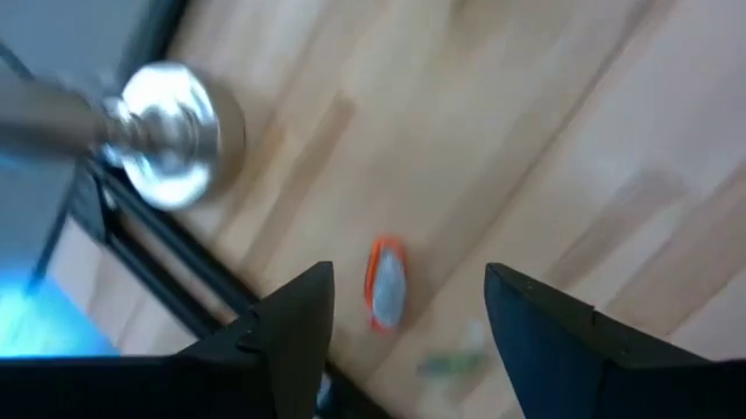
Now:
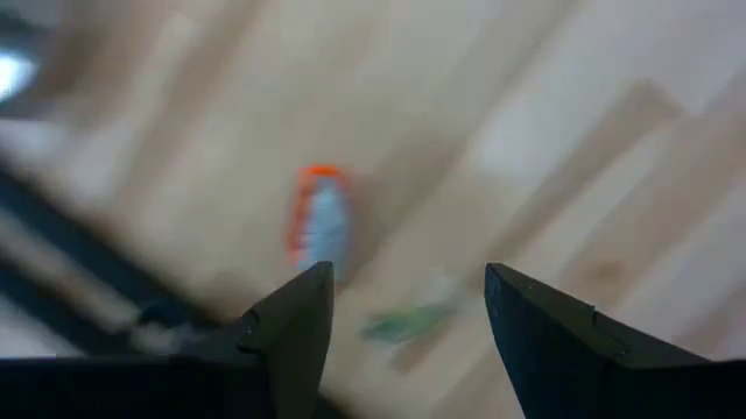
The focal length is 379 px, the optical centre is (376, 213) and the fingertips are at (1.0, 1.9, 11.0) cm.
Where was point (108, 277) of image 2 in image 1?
[239, 311]
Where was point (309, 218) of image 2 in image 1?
[378, 276]
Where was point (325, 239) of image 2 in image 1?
[389, 292]
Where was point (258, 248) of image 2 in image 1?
[345, 298]
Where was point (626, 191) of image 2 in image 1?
[646, 258]
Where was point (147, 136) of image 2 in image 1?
[273, 215]
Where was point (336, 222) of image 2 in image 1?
[396, 280]
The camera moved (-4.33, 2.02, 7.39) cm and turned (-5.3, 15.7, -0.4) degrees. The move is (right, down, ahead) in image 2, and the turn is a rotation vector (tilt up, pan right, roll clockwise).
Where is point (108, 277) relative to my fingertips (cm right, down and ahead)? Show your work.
Same point in image 1: (239, 311)
Lens distortion: small, but there's too little parallax to triangulate reliably
Depth ≈ 24.1 cm
Right of the camera ≈ -17.2 cm
Down from the camera ≈ 4.2 cm
Offset = (right, down, depth) − fingertips = (-17.2, 4.2, 24.1) − (1.0, 1.9, 11.0) = (-18.2, 2.3, 13.1) cm
Is that point where the fingertips would close? no
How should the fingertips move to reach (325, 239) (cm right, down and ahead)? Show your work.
Same point in image 1: (389, 292)
Lens distortion: small
With the camera's turn undone = (389, 292) rotated by (5.3, -15.7, 0.4) degrees = (283, 257)
Shift in x = 283 − 325 = -42 px
Pixels from centre = 283 − 376 = -93 px
Depth = (focal length × move right − pixels from centre × move ahead) / shift = (379 × (-4.33) − (-93) × 7.39) / (-42) = (-1641.07 − (-687.27)) / (-42) = -953.8 / (-42) = 22.7 cm
Right of the camera = (x − centre x) × depth / focal length = (325 − 376) × 22.7 / 379 = -3.1 cm
Down from the camera = (y − centre y) × depth / focal length = (239 − 213) × 22.7 / 379 = 1.6 cm
Offset = (right, down, depth) − fingertips = (-3.1, 1.6, 22.7) − (1.0, 1.9, 11.0) = (-4.1, -0.3, 11.7) cm
Is that point where the fingertips would close? no
